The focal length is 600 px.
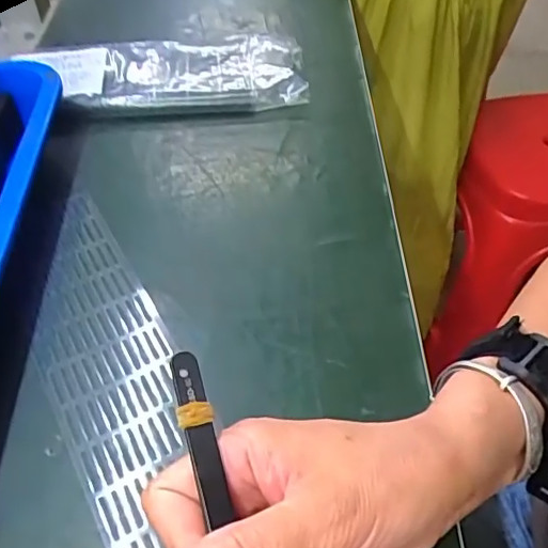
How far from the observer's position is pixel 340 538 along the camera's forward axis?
0.659ft

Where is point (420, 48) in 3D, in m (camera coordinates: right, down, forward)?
(0.180, -0.277, 0.747)

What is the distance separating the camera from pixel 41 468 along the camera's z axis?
285 millimetres

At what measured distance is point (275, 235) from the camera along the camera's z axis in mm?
386

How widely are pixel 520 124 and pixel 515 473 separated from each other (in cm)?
89.3

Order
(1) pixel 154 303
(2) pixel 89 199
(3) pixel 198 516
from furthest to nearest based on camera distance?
(2) pixel 89 199 → (1) pixel 154 303 → (3) pixel 198 516

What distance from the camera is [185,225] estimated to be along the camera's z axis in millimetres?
385

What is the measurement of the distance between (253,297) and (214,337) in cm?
3.4

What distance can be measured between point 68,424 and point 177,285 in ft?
0.327

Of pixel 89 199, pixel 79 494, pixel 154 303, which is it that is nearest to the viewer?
pixel 79 494

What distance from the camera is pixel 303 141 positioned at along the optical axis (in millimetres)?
450

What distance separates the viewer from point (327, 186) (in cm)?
41.8

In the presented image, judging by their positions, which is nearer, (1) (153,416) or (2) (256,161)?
(1) (153,416)

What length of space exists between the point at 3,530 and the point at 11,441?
0.137 feet

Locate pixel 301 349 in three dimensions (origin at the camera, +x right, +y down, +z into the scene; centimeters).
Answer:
(1.5, 4.1, 33.0)

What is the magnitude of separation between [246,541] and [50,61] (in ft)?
1.439

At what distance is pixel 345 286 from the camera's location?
1.183 feet

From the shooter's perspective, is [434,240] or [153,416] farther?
[434,240]

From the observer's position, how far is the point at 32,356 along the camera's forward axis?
1.087 feet

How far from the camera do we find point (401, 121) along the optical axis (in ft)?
2.622

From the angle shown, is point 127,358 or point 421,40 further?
point 421,40

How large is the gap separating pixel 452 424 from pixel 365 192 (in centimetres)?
20.7

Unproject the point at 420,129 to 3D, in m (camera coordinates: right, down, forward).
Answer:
(0.198, -0.195, 0.822)
